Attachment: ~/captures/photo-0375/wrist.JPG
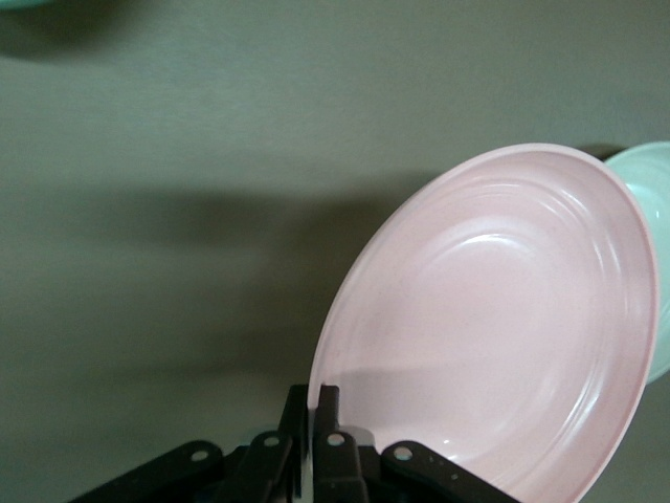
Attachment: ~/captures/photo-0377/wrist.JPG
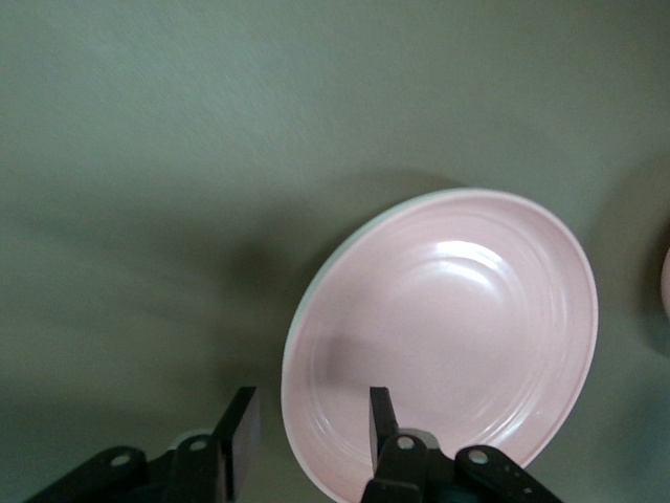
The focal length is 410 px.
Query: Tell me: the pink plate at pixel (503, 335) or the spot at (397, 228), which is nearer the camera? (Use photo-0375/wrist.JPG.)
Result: spot at (397, 228)
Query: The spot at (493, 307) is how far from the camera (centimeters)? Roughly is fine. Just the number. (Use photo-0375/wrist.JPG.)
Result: 17
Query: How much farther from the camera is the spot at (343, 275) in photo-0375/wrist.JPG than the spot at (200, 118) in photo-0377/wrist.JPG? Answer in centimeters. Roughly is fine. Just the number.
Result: 7
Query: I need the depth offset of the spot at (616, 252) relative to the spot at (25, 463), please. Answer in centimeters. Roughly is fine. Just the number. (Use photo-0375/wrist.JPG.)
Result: -5
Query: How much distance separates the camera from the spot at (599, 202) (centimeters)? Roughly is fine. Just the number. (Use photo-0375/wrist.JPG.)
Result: 17
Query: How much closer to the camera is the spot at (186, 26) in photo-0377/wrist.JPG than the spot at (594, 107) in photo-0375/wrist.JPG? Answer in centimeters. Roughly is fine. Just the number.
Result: 9
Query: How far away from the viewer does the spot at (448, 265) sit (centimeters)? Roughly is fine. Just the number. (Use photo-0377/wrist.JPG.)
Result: 23
